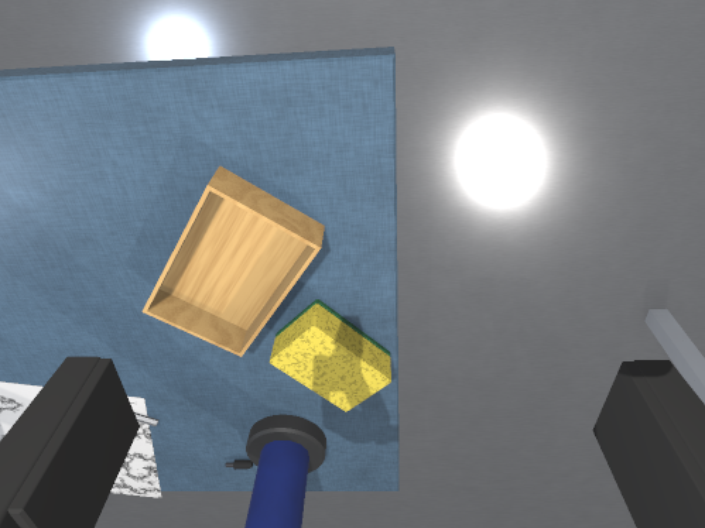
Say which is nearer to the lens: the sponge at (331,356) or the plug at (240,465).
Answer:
It's the sponge.
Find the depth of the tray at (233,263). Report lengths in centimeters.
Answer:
Around 42 centimeters.
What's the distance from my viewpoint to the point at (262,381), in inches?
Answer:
20 inches, roughly.
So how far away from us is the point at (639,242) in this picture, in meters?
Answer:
Close to 1.23 meters.
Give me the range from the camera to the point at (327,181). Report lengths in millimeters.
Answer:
About 378 millimeters.
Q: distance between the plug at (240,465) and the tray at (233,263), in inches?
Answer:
They're about 11 inches apart.
